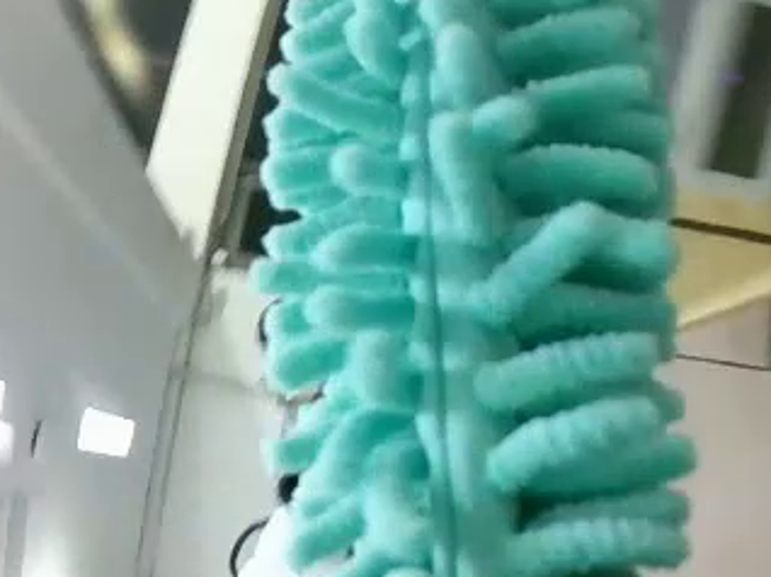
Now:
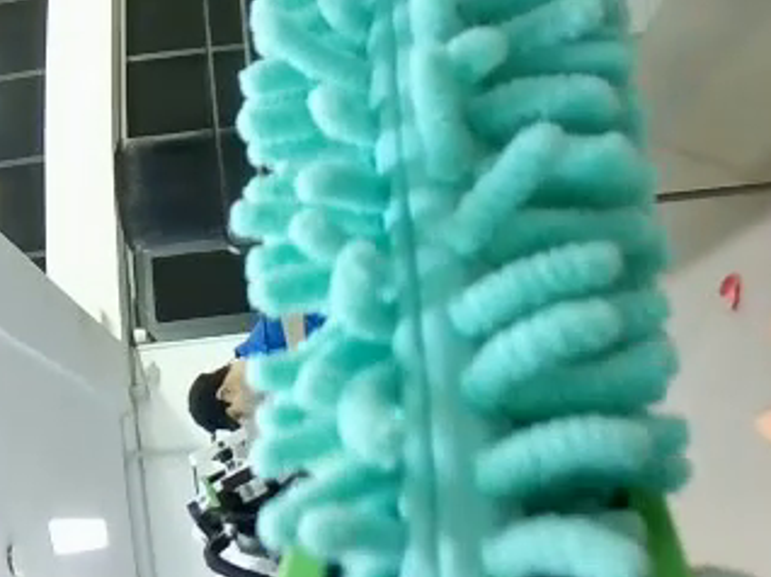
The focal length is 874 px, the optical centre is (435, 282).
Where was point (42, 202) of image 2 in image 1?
[160, 107]
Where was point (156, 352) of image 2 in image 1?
[230, 278]
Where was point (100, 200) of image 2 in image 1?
[218, 120]
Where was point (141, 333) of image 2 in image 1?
[221, 255]
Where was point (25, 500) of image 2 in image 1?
[66, 384]
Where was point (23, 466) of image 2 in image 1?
[73, 351]
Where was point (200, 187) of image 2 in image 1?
hidden
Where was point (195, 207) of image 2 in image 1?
hidden
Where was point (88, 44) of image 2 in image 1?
out of view
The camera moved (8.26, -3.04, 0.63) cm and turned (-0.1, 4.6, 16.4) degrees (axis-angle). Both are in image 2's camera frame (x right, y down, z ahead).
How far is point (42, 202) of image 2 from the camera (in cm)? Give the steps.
Same point in image 1: (160, 107)
Lens distortion: too large to triangulate
Estimated depth: about 545.9 cm
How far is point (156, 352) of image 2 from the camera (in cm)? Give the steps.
Same point in image 1: (230, 278)
Lens distortion: too large to triangulate
Estimated depth: about 571.1 cm
